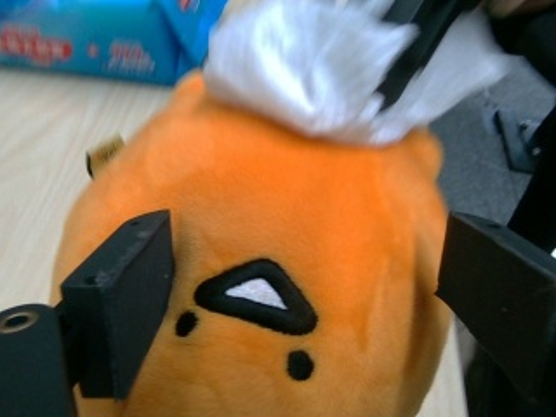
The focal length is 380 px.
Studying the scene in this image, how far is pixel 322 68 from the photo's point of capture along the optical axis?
10.5 cm

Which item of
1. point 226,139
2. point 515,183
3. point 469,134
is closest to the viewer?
point 226,139

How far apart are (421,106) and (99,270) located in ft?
0.353

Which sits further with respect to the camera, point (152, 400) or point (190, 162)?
point (190, 162)

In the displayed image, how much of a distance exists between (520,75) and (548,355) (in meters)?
1.781

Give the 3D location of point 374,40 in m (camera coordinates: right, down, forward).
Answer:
(0.025, -0.044, 0.099)

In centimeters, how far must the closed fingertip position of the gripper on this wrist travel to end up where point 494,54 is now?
9.1

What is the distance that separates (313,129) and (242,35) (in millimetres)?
33

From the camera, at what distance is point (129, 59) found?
0.820 feet

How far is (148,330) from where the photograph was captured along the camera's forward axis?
0.241 ft

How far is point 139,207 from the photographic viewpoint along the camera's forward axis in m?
0.092

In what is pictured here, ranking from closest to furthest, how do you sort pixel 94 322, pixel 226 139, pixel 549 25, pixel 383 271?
pixel 94 322, pixel 383 271, pixel 226 139, pixel 549 25

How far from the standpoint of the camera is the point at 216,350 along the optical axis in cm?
7.6

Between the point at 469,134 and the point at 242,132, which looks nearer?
the point at 242,132

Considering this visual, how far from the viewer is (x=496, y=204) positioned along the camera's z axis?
1.089 metres

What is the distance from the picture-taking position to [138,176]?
9.5 cm

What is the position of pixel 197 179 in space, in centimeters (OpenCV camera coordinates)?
(-2.0, -0.7, 9.4)

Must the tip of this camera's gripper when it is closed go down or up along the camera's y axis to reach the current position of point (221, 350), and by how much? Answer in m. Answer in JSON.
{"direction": "down", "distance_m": 0.021}

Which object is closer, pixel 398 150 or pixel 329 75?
pixel 329 75

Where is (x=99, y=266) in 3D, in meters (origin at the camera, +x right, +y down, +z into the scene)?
(-0.031, 0.010, 0.064)

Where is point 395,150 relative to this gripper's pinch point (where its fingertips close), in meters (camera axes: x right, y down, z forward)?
(0.030, -0.027, 0.010)

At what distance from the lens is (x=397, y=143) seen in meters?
0.125

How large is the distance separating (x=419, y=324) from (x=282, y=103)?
0.219 feet

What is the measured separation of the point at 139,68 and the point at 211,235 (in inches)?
8.30

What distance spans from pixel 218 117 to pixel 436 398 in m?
0.143

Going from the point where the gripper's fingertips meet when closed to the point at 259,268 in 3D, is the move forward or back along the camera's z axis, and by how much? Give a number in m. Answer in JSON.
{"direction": "back", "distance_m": 0.031}

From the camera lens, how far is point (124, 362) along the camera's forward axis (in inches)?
2.53
